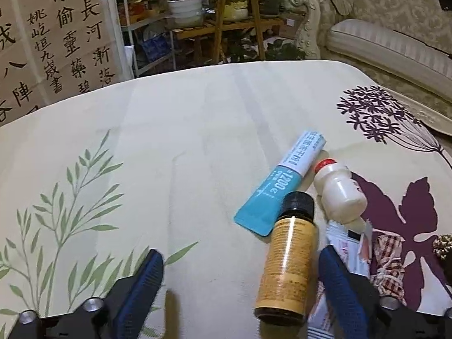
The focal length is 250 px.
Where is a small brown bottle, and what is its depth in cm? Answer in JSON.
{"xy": [284, 282], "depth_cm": 10.6}
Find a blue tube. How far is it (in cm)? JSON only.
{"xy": [258, 213], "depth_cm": 15.0}
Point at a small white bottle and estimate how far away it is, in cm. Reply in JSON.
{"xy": [343, 200], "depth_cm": 13.5}
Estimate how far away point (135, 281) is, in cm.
8.8
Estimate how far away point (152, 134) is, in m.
0.21
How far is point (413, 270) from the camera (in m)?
0.12
